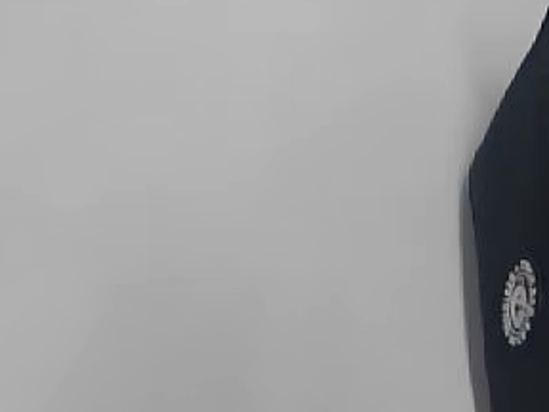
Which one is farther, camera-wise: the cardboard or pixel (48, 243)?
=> Not in the image.
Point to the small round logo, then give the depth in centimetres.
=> (519, 304), 40.4 centimetres
